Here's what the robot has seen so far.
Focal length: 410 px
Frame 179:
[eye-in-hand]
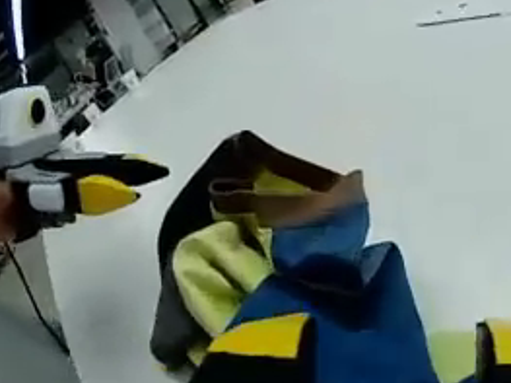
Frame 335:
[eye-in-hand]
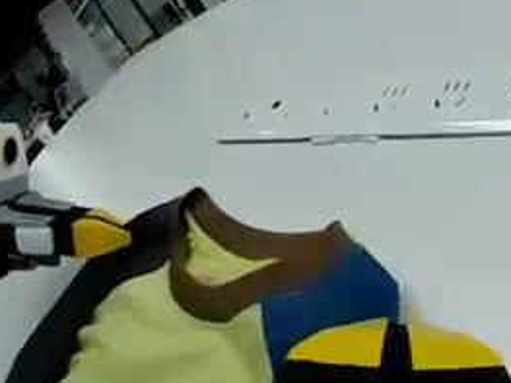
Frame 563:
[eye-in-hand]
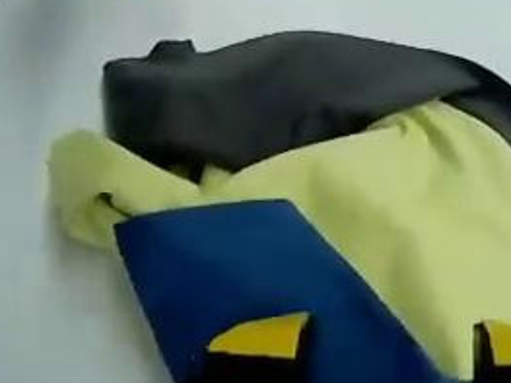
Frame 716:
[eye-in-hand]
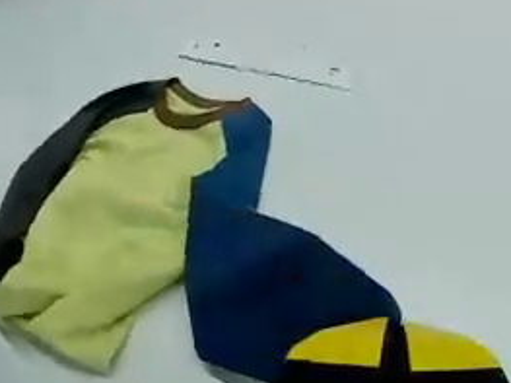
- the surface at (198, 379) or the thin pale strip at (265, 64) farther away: The thin pale strip at (265, 64).
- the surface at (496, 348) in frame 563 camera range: 82 millimeters.
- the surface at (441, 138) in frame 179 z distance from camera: 285 millimeters.
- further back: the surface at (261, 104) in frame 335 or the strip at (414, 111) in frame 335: The surface at (261, 104) in frame 335.
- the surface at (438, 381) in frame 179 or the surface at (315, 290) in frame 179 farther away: The surface at (315, 290) in frame 179.
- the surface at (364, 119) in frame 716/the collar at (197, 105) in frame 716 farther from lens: The collar at (197, 105) in frame 716.
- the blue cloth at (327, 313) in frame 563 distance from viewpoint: 146 millimeters.
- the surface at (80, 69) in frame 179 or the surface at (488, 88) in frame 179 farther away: The surface at (80, 69) in frame 179.
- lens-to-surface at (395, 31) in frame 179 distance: 511 millimeters.
